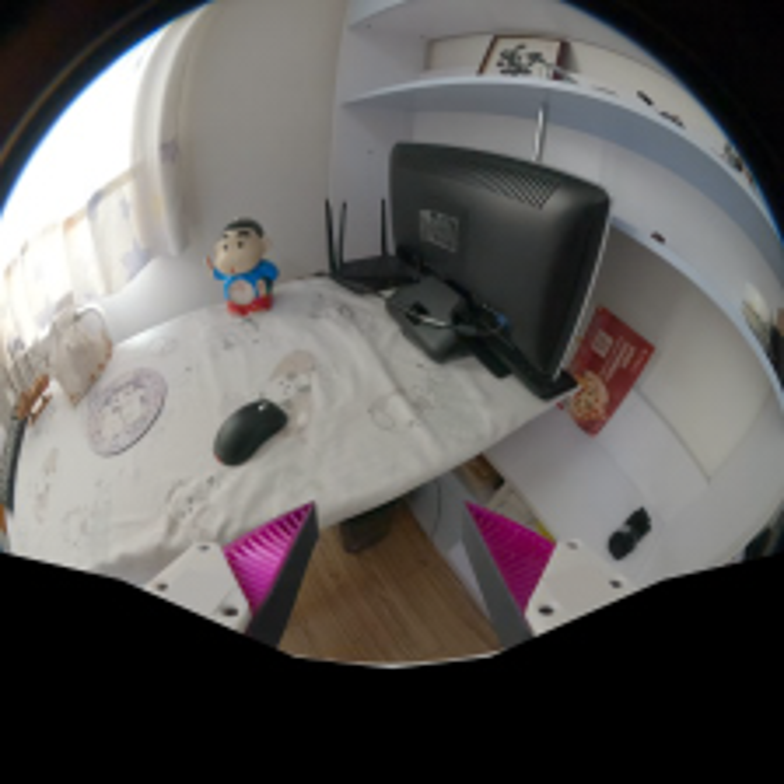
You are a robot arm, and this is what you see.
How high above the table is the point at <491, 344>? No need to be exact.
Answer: around 3 centimeters
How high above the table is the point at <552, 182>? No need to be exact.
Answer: around 38 centimeters
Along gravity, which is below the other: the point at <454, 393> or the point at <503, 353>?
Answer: the point at <454, 393>
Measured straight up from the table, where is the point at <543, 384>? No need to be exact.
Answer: around 2 centimeters
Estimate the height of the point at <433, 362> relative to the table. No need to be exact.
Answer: around 0 centimeters
